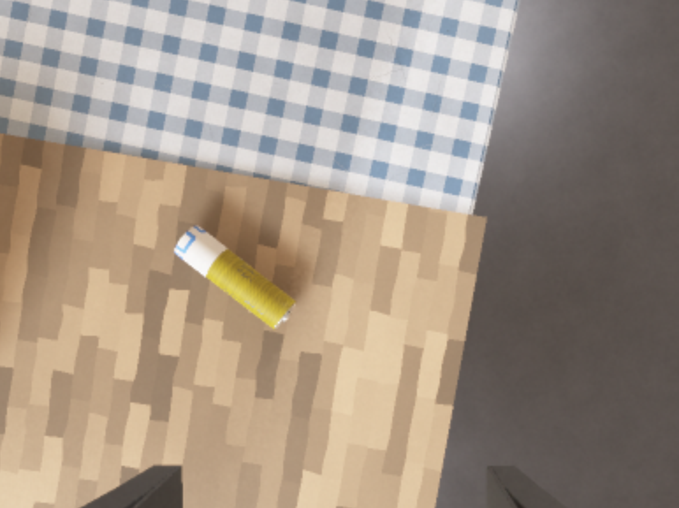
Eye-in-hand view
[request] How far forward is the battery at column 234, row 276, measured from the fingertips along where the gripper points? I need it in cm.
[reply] Roughly 8 cm ahead of the tips.
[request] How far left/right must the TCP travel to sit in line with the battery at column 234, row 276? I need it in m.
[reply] 0.04 m left.
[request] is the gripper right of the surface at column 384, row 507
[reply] no
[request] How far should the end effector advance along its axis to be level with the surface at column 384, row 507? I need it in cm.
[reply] About 9 cm, forward only.
